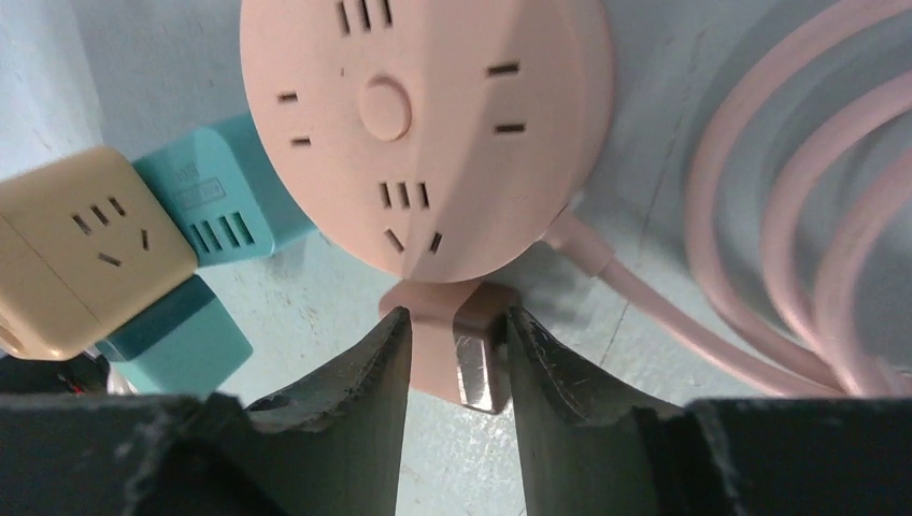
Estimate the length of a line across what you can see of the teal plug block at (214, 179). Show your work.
Actual span ≈ 4.8 cm
Edges: (188, 134), (259, 257)
Span in the image = √((259 − 188)² + (257 − 134)²) = 142 px
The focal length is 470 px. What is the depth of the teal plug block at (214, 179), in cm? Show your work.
Depth = focal length × actual span / span in the image = 470 × 4.8 / 142 = 15.9 cm
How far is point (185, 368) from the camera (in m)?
0.183
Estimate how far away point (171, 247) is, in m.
0.177
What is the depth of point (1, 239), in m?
0.138
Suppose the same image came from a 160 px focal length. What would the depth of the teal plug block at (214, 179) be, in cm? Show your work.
Depth = focal length × actual span / span in the image = 160 × 4.8 / 142 = 5.4 cm
